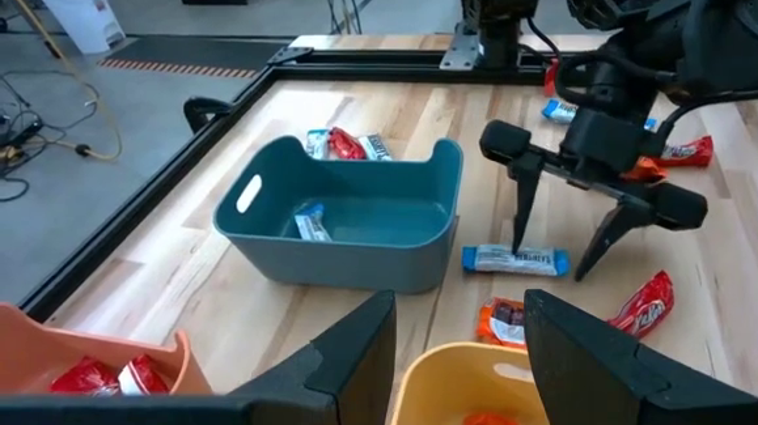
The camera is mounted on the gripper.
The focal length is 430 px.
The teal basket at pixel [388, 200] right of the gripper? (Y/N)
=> N.
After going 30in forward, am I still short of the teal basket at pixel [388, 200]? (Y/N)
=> N.
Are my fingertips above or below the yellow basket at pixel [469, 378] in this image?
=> Above.
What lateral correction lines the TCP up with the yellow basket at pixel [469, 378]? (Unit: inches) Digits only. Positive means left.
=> -0.7
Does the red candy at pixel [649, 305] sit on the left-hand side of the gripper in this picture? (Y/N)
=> N.
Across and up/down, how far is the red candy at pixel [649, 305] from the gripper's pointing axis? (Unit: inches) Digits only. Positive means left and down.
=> -6.4, 4.2
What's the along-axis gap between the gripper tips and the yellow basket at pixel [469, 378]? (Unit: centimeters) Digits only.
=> 12.2
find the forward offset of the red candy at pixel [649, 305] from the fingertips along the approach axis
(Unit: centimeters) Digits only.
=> 18.7
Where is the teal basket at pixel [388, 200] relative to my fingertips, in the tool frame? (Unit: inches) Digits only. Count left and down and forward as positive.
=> 1.9, 2.6, 13.4
